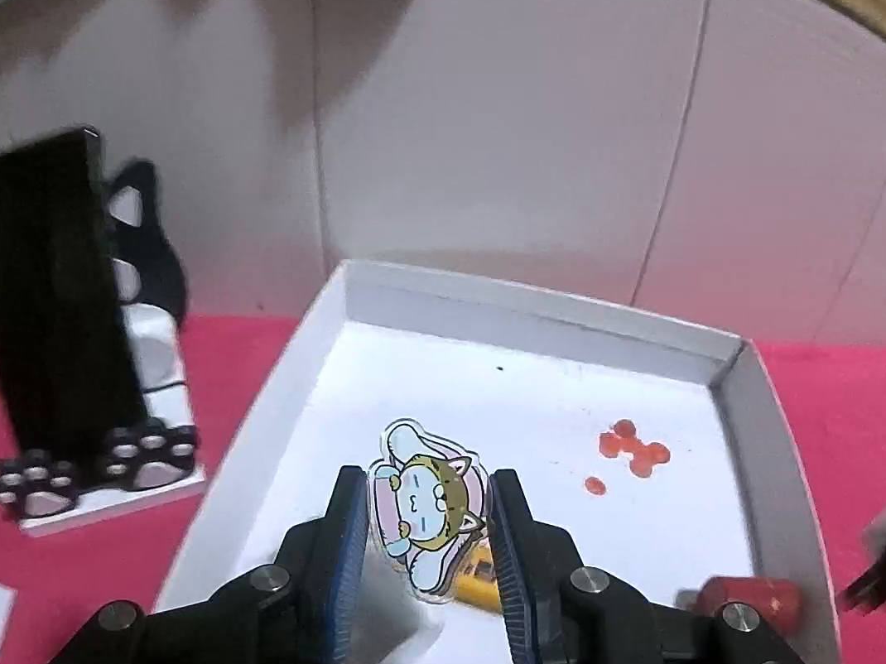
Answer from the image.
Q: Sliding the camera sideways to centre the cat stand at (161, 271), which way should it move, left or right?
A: left
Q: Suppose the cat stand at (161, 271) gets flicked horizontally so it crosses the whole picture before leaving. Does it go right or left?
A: right
